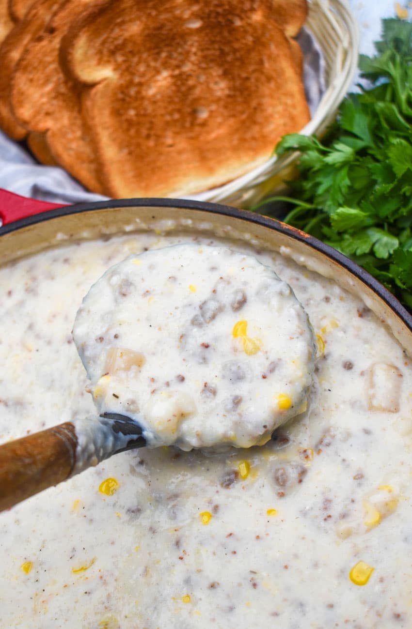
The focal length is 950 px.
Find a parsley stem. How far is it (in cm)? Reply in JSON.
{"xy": [282, 199], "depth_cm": 48.7}
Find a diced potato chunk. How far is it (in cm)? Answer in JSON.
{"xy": [168, 412], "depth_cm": 34.7}
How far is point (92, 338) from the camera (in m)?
0.370
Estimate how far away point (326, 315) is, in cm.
38.6
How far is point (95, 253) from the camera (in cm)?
41.8
